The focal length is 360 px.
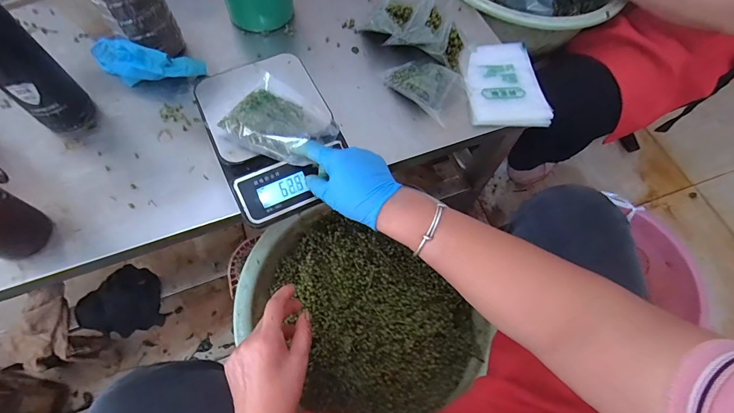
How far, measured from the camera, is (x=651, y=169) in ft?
3.490

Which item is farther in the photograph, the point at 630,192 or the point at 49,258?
the point at 630,192

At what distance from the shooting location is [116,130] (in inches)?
19.95

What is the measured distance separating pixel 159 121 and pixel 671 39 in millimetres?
783

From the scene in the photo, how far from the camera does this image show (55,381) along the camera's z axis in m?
0.742

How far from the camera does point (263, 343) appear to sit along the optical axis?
0.349 m

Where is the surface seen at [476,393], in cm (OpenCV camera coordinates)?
(13.0, 22.3, 44.0)

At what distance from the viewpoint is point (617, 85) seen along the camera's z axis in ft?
2.057

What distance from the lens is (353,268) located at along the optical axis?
1.785ft

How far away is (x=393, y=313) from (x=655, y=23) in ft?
2.019

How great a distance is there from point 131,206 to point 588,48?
2.570 ft

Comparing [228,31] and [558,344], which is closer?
[558,344]

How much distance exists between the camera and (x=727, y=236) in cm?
95.8

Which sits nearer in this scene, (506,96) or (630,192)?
(506,96)

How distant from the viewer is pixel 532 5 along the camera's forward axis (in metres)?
0.673

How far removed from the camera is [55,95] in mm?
459

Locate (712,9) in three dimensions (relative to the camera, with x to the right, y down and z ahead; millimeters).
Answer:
(491, -280, 521)

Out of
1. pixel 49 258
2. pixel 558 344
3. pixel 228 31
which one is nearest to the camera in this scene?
pixel 558 344

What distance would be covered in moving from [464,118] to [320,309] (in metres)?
0.337

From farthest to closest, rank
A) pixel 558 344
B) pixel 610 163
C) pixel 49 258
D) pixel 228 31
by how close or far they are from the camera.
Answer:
pixel 610 163 → pixel 228 31 → pixel 49 258 → pixel 558 344

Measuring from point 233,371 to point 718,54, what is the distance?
84.5 centimetres

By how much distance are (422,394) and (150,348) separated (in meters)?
0.609

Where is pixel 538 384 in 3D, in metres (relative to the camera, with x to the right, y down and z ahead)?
(0.185, 0.192, 0.399)
